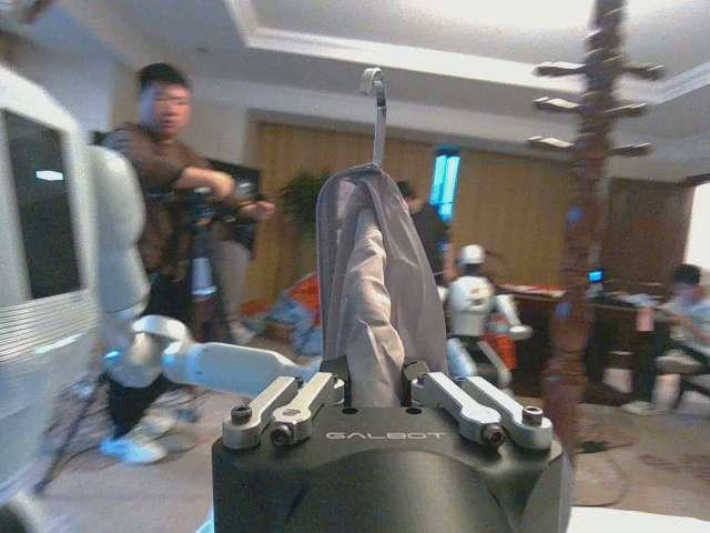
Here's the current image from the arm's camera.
| deeper of the surface at (x=632, y=214) and the surface at (x=662, y=393) | the surface at (x=632, y=214) |
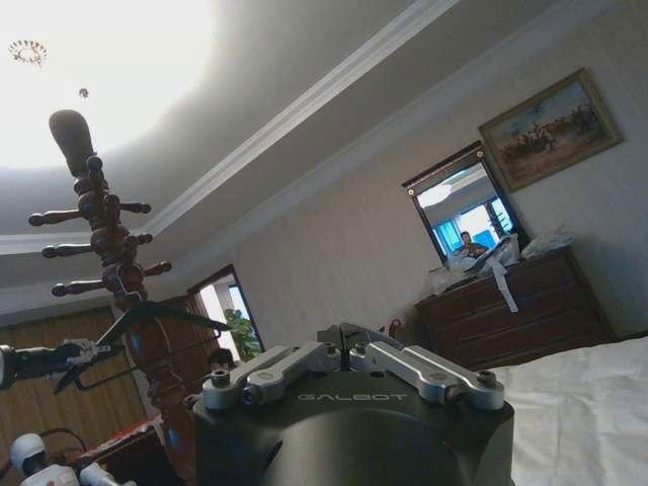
| deeper of the surface at (x=139, y=318) and the surface at (x=594, y=23) | the surface at (x=594, y=23) |
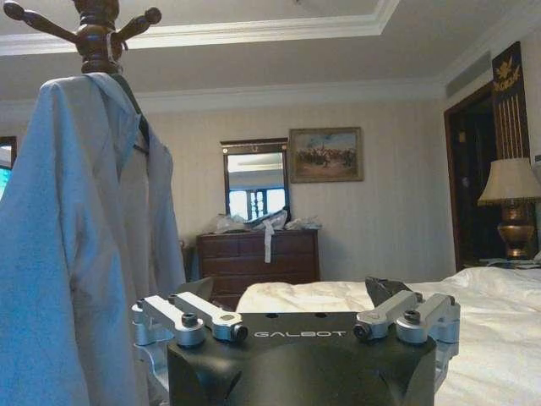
| deeper of the surface at (x=266, y=31) and the surface at (x=215, y=109) | the surface at (x=215, y=109) |
